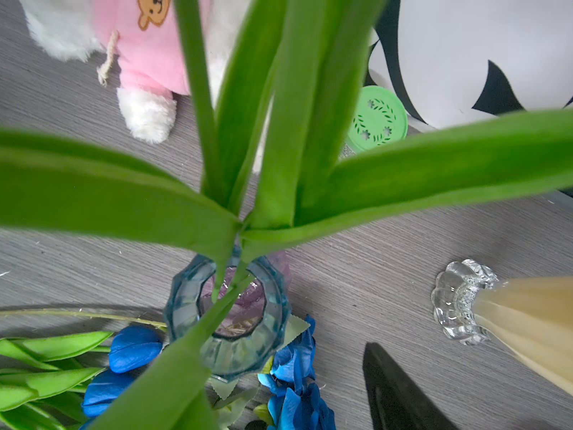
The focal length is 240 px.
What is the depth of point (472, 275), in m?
0.282
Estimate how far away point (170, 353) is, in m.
0.070
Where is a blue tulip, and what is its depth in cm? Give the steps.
Pixel: (138, 345)
Edges: (124, 328), (140, 366)
Span in the image = sqrt((140 - 124)^2 + (366 - 328)^2) = 41 px
Physical span ≈ 3.8 cm
Depth = focal length * physical span / span in the image = 240 * 3.8 / 41 = 22.2 cm
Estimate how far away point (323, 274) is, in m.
0.271
